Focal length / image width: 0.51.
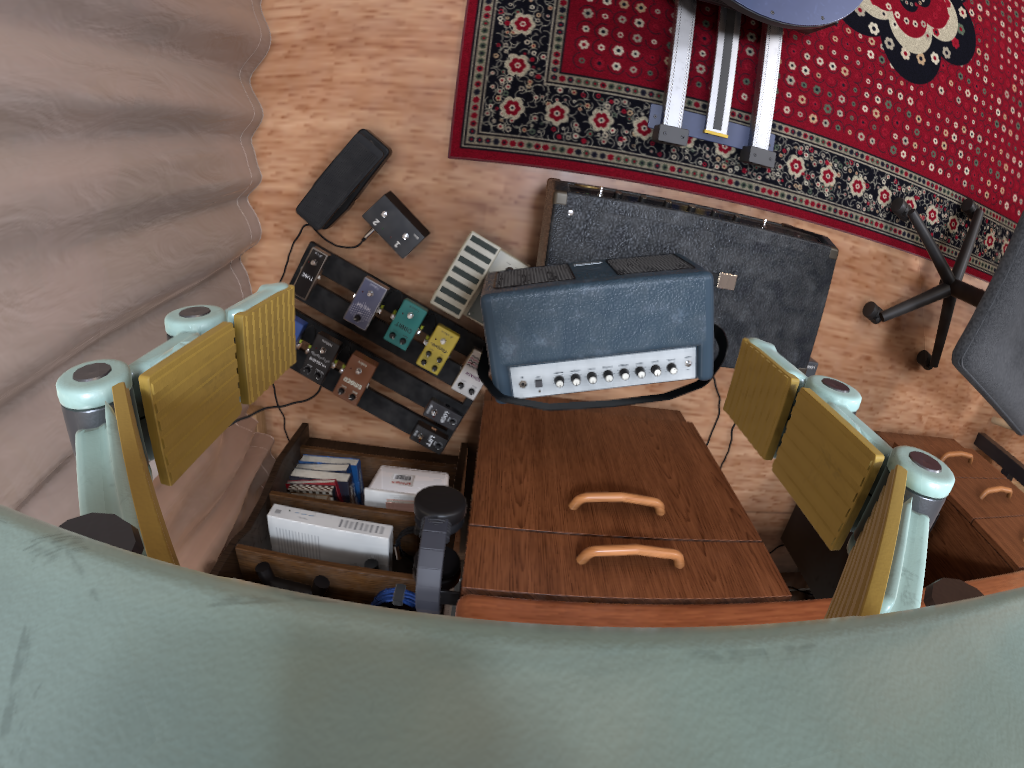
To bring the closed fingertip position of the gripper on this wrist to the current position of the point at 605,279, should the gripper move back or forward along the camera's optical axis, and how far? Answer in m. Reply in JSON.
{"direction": "forward", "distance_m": 0.597}

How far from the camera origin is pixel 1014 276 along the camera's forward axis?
739 mm

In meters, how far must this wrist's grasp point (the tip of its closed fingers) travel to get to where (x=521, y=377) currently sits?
0.662

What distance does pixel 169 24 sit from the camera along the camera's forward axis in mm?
620

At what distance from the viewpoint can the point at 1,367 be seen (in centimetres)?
42.0

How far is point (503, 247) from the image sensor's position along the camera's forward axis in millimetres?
1211

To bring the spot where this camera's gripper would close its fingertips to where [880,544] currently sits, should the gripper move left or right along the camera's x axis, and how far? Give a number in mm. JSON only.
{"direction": "right", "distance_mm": 67}

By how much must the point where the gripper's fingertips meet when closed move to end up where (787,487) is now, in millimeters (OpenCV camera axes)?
(87, 48, -46)

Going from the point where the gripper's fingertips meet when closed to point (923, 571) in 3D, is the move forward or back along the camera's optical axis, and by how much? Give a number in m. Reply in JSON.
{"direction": "back", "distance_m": 0.116}

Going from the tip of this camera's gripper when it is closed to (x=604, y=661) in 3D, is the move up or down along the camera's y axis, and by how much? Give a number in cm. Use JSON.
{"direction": "down", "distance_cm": 3.2}

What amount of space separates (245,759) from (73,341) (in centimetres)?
81.6

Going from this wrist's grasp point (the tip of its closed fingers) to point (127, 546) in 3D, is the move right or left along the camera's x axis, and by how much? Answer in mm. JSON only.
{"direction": "left", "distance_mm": 36}

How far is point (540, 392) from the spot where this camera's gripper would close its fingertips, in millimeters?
675

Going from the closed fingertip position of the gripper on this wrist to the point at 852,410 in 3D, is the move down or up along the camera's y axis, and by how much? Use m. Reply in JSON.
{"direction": "down", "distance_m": 0.023}

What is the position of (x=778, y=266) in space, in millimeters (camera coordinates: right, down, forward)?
(542, -239, 959)

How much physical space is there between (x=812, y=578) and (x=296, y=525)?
1.435 metres

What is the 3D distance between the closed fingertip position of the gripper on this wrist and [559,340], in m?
0.630

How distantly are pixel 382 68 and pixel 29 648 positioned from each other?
1.284 meters

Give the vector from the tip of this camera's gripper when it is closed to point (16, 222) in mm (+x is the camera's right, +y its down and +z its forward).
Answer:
(-604, -182, 216)

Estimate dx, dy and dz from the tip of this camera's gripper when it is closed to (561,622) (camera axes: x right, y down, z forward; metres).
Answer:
(0.064, 0.333, 0.452)
